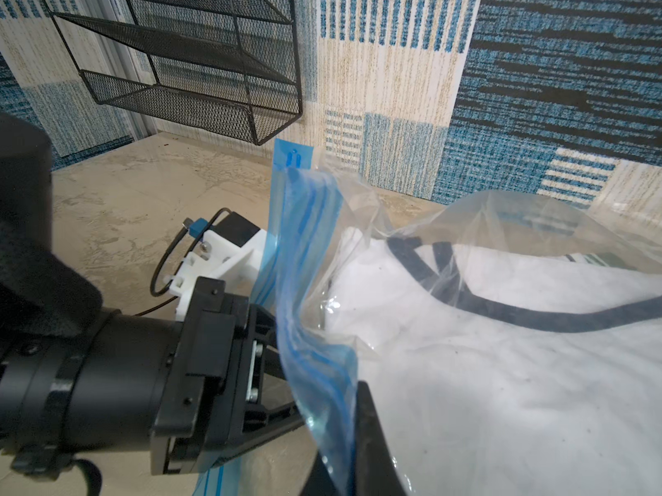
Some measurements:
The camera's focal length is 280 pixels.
- Of the two, the point at (551,129) and the point at (365,311), which is closest to the camera?
- the point at (365,311)
- Is the point at (573,296) further away from the camera than the point at (625,388)?
- yes
- How far from the camera would you say the point at (650,117) is?
- 0.293 metres
- I'd like the distance from the camera to the point at (58,19).
- 0.506 metres
- Distance of the point at (126,224) from the lens?
- 0.389 metres
